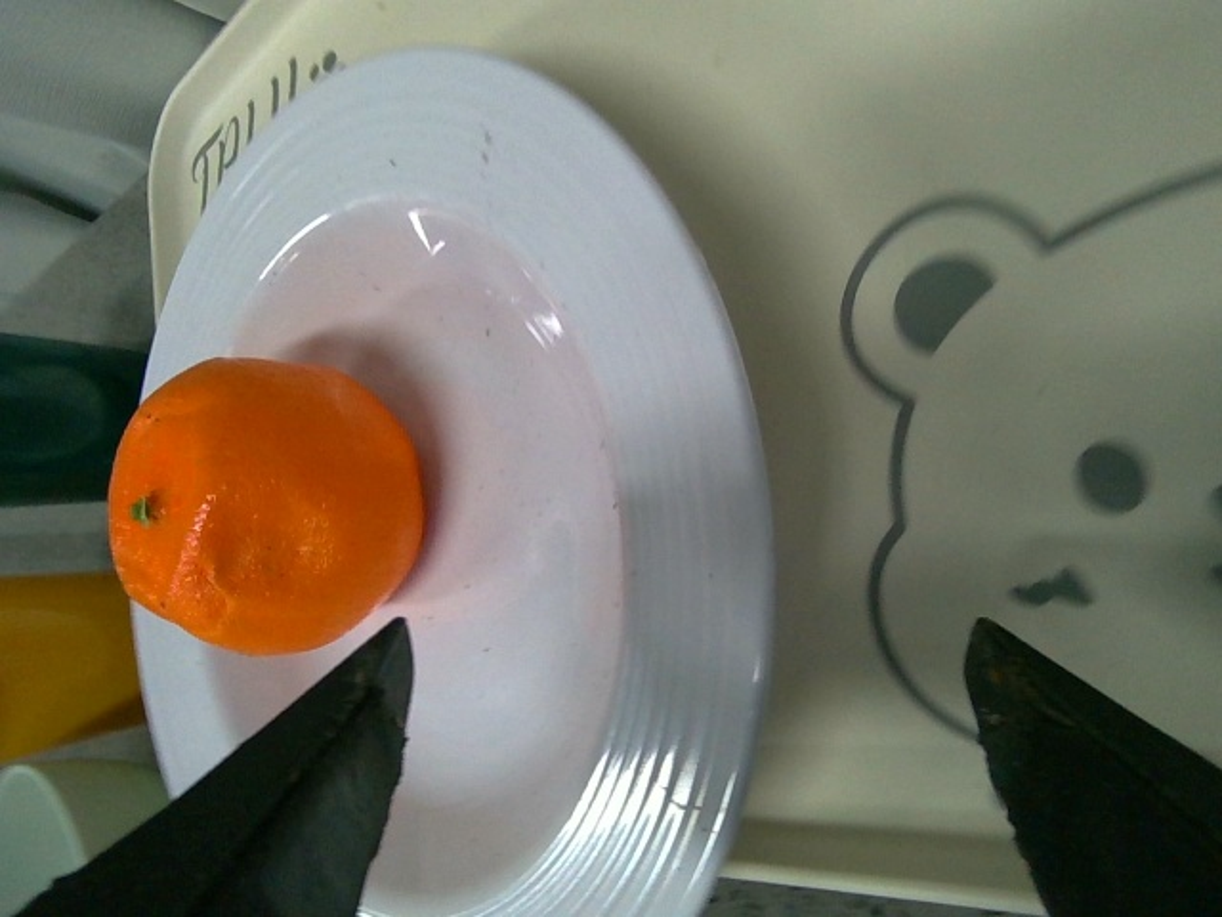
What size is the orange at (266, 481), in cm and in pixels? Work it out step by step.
Physical size ≈ 6.6 cm
Edge pixels: (266, 360), (266, 652)
Apparent size = 652 - 360 = 292 px
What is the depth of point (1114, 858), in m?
0.077
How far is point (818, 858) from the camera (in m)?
0.127
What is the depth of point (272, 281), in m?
0.207
